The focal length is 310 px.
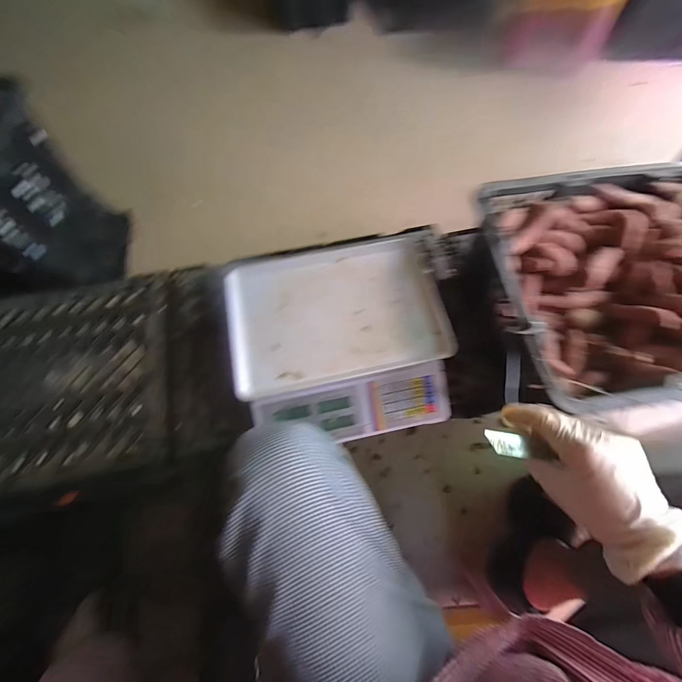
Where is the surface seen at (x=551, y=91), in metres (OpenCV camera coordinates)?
(0.844, -0.999, 1.228)

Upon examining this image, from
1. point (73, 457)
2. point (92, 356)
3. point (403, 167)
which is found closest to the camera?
point (73, 457)

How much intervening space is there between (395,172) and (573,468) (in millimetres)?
1098

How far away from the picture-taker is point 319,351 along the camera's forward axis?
0.483m

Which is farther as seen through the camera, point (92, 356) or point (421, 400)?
point (92, 356)

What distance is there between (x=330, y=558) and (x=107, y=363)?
1.740 feet

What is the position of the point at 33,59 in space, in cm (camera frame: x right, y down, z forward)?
(-65.0, -59.5, 64.9)

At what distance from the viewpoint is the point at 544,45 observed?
1136 millimetres

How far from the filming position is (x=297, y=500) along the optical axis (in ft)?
0.975

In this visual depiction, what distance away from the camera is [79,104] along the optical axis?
0.653 meters

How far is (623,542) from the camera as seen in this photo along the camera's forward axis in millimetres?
236

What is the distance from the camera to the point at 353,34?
1279mm

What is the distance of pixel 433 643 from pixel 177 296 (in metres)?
0.644

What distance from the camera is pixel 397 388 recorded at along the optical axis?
0.507 m

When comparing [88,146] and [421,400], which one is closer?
[421,400]

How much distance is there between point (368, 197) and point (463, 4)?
1.438 meters

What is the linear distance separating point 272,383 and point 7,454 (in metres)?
0.416

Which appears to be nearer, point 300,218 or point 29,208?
point 29,208

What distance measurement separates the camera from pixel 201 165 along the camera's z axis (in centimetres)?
95.2

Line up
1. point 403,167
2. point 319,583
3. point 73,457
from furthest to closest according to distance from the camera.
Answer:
point 403,167 > point 73,457 > point 319,583

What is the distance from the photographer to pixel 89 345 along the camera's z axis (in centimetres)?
56.5

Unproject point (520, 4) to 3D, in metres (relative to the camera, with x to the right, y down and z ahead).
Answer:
(0.638, -1.193, 1.088)

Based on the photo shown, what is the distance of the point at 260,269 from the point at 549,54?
4.816 ft
